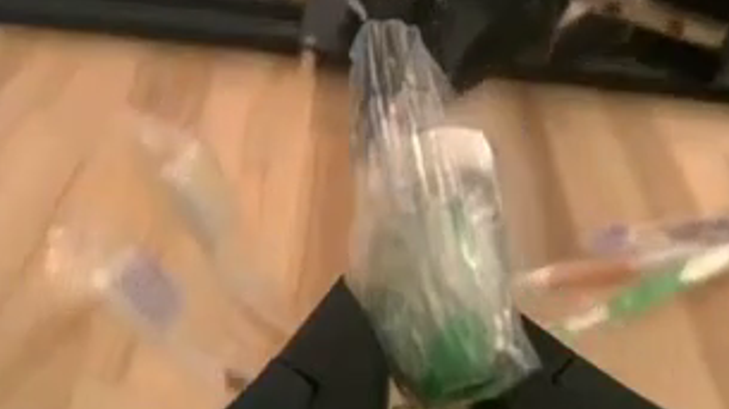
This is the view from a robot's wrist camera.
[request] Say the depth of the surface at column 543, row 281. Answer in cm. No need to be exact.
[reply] Close to 45 cm.
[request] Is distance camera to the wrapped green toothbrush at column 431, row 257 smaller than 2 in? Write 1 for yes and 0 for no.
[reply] 0
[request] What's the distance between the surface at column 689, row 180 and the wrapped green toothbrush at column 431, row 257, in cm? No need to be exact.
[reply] That's roughly 52 cm.
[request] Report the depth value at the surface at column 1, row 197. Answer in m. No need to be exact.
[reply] Depth: 0.46 m.
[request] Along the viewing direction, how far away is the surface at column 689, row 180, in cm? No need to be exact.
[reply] About 55 cm.
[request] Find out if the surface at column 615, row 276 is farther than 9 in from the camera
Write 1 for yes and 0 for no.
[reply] 1
